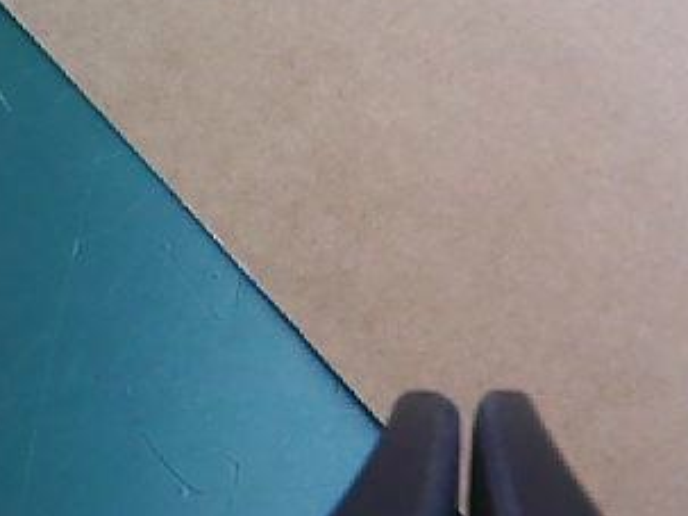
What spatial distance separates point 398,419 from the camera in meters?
0.110

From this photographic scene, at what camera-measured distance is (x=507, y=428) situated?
0.353 feet

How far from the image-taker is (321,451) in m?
0.244

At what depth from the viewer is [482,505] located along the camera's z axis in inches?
3.95

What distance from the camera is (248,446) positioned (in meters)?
0.246
